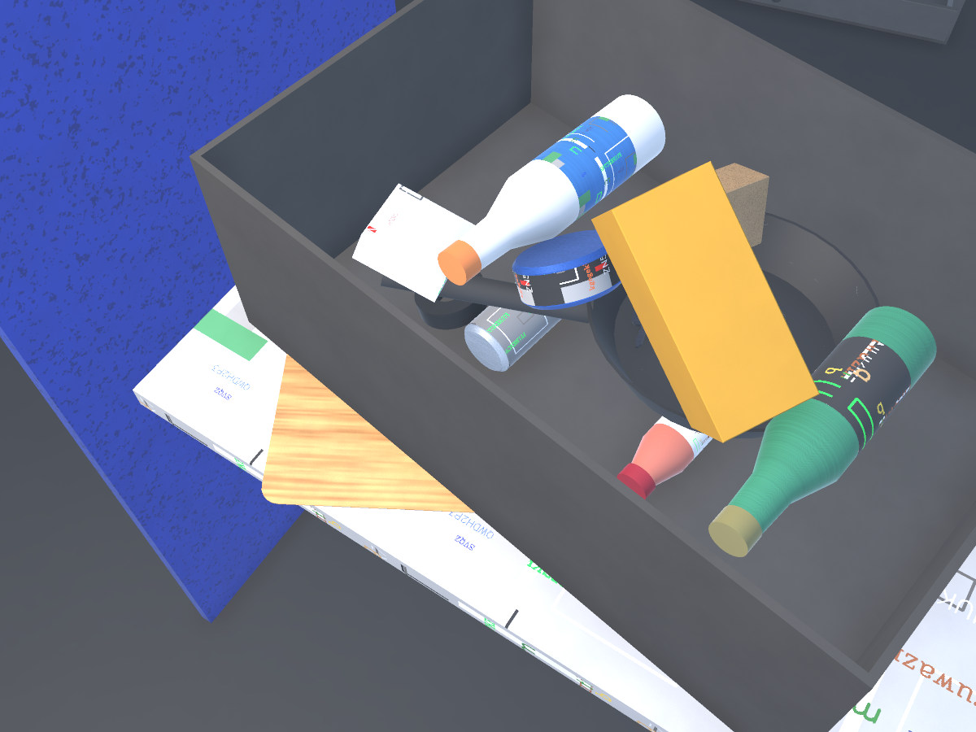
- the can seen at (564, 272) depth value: 0.777 m
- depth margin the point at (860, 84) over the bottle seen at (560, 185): 1.603 m
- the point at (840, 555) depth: 0.851 m
